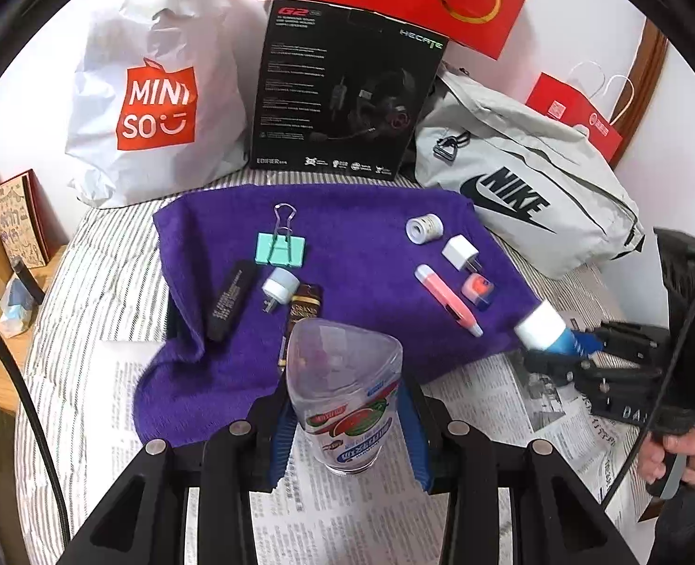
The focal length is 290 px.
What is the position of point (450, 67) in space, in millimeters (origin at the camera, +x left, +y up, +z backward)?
(-148, 317, -316)

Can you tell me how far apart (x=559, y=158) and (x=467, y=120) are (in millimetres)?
142

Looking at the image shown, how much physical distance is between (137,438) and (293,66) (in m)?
0.38

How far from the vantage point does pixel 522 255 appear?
369 mm

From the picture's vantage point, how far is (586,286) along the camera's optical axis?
1.274 ft

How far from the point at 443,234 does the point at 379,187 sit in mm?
99

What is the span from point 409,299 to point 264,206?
0.17m

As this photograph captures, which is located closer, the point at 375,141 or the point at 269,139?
the point at 269,139

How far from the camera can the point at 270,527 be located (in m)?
0.12

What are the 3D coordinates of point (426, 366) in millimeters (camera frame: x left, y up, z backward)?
(-63, -66, -215)

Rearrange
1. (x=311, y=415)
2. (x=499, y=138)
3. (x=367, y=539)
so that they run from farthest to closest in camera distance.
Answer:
1. (x=499, y=138)
2. (x=367, y=539)
3. (x=311, y=415)

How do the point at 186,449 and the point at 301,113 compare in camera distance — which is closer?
the point at 186,449

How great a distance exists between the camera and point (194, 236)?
0.759 feet

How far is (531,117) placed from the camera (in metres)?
0.28

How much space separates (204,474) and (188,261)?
0.19 m

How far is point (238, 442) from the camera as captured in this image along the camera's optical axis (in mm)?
67

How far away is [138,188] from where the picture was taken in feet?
0.82

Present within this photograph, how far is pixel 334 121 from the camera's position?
1.055 ft

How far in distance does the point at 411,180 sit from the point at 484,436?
420 millimetres

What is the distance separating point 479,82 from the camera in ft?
1.20

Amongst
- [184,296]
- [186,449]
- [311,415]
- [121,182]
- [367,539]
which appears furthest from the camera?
[121,182]

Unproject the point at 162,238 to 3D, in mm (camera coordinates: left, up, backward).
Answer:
(158, 40, -209)

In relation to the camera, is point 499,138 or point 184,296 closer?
point 184,296
